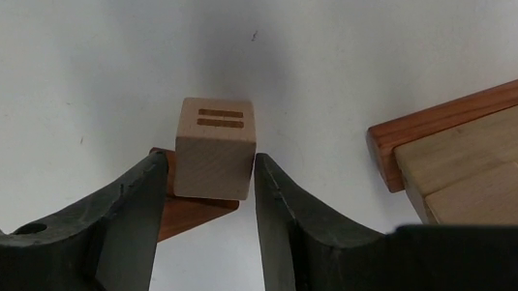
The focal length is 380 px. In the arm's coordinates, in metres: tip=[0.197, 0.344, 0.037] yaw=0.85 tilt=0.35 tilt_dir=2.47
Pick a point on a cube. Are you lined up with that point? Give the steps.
Cube: pixel (216, 134)
Where the gripper would land: (209, 161)
Gap right in the image: about 0.003 m
Gap up in the image: about 0.013 m
Image right, in the arm's axes = (cos(yaw), sin(yaw)) = (cos(0.85), sin(0.85)) = (0.660, 0.751)
Image up, in the arm's axes = (-sin(yaw), cos(yaw)) = (-0.751, 0.660)
Move = gap right * image right + gap up * image up = 0.003 * (0.660, 0.751) + 0.013 * (-0.751, 0.660) = (-0.008, 0.011) m
New position = tip + move = (0.197, 0.344) + (-0.008, 0.011) = (0.189, 0.355) m
Distance to move = sqrt((-0.008)^2 + 0.011^2) = 0.014 m
Lined up (within 0.02 m)? 0.014 < 0.02, so yes
